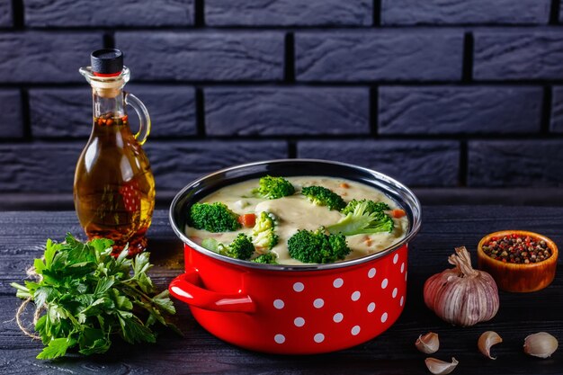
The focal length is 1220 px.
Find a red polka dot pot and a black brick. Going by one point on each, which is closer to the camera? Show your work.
Red polka dot pot: pixel (293, 289), depth ≈ 85.1 cm
Black brick: pixel (378, 55), depth ≈ 152.0 cm
Comparison: 85.1 < 152.0
Closer to the camera: red polka dot pot
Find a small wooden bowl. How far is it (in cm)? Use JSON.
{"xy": [519, 270], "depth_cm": 95.1}
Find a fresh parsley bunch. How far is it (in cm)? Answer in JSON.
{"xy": [93, 297], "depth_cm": 88.5}
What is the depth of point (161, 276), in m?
0.995
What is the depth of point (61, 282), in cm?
89.4
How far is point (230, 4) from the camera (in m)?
1.500
